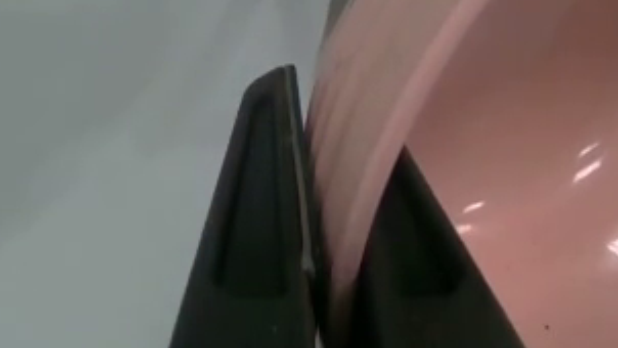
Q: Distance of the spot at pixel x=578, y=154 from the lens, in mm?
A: About 158 mm
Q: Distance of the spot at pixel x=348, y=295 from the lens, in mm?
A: About 82 mm
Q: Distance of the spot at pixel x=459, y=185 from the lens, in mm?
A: About 153 mm
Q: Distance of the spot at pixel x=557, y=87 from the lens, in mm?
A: About 149 mm
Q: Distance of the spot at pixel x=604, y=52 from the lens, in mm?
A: About 148 mm
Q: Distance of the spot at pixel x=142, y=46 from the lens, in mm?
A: About 217 mm
